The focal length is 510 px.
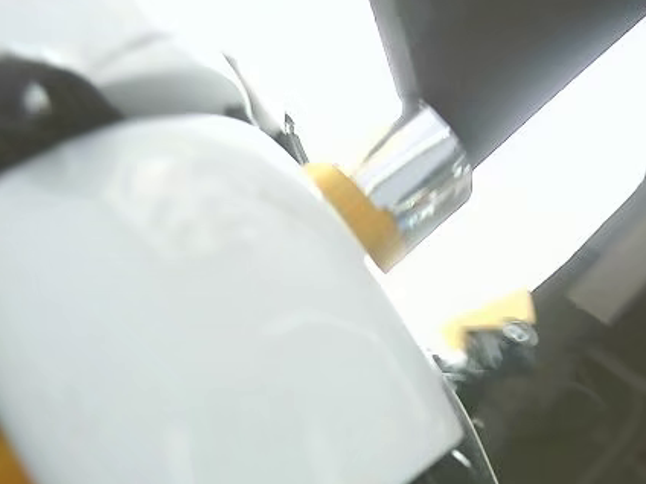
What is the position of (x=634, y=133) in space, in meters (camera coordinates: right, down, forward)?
(0.372, -0.134, 0.579)

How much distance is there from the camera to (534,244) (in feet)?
1.90

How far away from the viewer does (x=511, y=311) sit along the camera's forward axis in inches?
12.01

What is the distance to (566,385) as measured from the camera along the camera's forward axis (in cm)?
194.3

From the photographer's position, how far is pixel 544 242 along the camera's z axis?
58.7cm

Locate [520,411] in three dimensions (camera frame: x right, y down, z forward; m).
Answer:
(0.829, 0.709, 1.965)

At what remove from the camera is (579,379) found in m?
1.93

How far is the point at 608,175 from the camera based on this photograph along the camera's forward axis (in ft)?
1.94

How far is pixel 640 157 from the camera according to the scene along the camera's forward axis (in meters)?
0.61

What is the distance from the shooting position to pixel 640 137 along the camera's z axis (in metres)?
0.59

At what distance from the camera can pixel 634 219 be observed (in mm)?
1891
